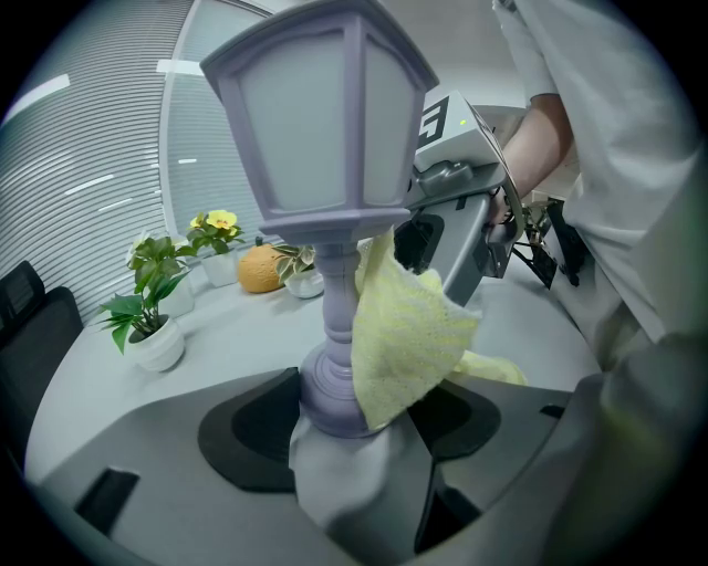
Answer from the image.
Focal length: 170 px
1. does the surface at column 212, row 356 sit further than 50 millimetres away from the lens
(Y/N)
Y.
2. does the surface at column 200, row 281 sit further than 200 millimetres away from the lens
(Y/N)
Y.
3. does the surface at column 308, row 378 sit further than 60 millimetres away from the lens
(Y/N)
Y.
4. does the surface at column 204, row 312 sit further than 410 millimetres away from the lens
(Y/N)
N.
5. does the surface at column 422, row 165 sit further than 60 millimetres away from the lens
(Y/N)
Y.
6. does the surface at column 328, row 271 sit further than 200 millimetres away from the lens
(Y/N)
N.
